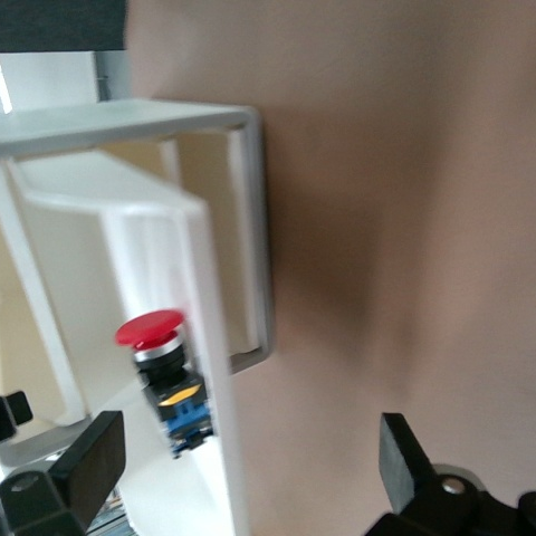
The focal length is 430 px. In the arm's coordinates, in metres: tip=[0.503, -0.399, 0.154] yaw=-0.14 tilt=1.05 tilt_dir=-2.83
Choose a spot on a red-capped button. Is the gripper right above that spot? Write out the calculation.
Red-capped button: at (150, 329)
Spot straight below the gripper: (500, 310)
Gap right in the image ≈ -0.127 m
Gap up in the image ≈ -0.023 m
Image right, in the arm's axes = (cos(yaw), sin(yaw)) = (cos(-0.14), sin(-0.14)) = (0.990, -0.140)
Image up, in the arm's axes = (-sin(yaw), cos(yaw)) = (0.140, 0.990)
Move = gap right × image right + gap up × image up = -0.127 × (0.990, -0.140) + (-0.023) × (0.140, 0.990) = (-0.129, -0.005) m
New position = tip + move = (0.503, -0.399) + (-0.129, -0.005) = (0.374, -0.404) m
Length of the move = √((-0.129)² + (-0.005)²) = 0.129 m
Lined up (within 0.02 m)? 0.129 ≥ 0.02, so no
